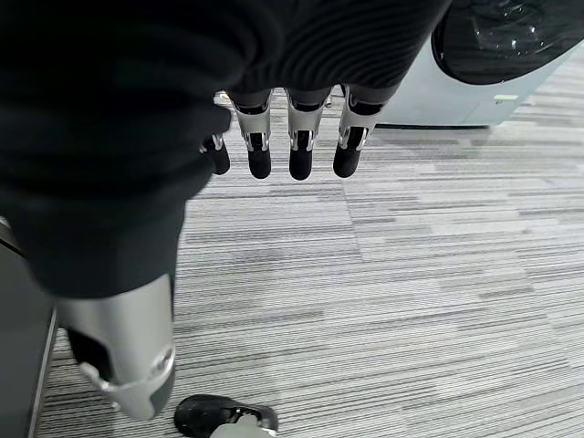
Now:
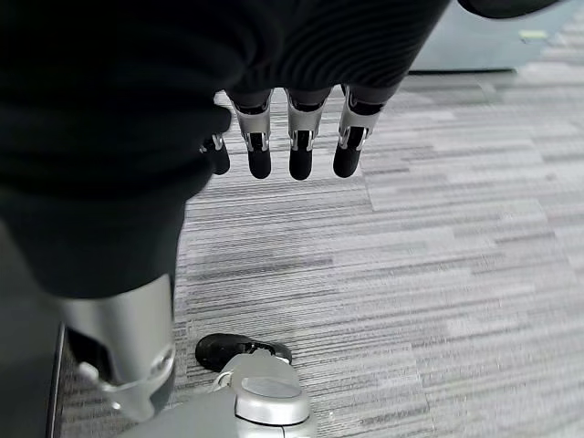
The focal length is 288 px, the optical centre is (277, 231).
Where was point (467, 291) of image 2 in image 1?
[455, 347]
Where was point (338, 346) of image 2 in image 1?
[327, 409]
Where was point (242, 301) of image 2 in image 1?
[227, 357]
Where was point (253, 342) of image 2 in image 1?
[238, 407]
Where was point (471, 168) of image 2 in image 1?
[453, 221]
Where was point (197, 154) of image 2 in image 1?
on the gripper
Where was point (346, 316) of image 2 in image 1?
[336, 374]
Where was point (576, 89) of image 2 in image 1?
[546, 148]
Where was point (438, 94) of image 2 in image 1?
[421, 148]
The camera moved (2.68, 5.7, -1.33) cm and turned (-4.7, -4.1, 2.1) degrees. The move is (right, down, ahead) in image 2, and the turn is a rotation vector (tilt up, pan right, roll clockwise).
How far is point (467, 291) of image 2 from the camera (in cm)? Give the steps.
Match in image 1: (455, 347)
Lens distortion: small
With the camera's turn undone = (455, 347) rotated by (4.7, 4.1, -2.1) degrees = (483, 318)
Shift in y = 318 - 291 = 27 px
Pixels from centre = 318 - 231 = 87 px
Depth = (focal length × move down - pixels from centre × move ahead) / shift = (288 × 5.7 - 87 × (-1.33)) / 27 = (1641.6 - (-115.71)) / 27 = 1757.31 / 27 = 65.1 cm
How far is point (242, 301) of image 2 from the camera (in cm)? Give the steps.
Match in image 1: (227, 357)
Lens distortion: small
With the camera's turn undone = (227, 357) rotated by (4.7, 4.1, -2.1) degrees = (253, 330)
Shift in y = 330 - 301 = 29 px
Pixels from centre = 330 - 231 = 99 px
Depth = (focal length × move down - pixels from centre × move ahead) / shift = (288 × 5.7 - 99 × (-1.33)) / 29 = (1641.6 - (-131.67)) / 29 = 1773.27 / 29 = 61.1 cm
